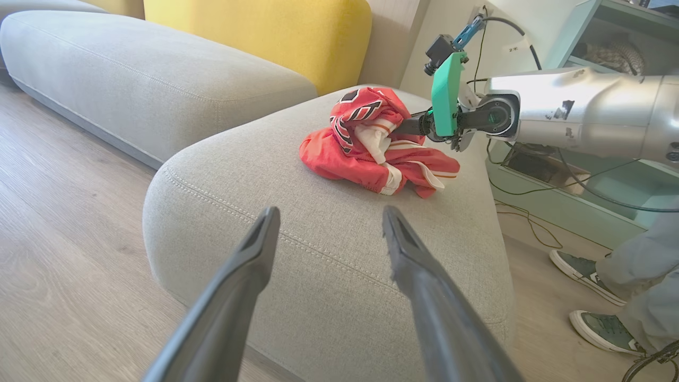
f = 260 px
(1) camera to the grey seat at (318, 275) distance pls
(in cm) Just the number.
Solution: 29.5
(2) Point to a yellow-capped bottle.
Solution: not in this picture
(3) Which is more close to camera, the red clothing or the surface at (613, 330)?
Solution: red clothing
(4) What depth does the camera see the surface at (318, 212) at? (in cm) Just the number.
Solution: 33.0
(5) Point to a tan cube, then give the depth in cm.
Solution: not in this picture
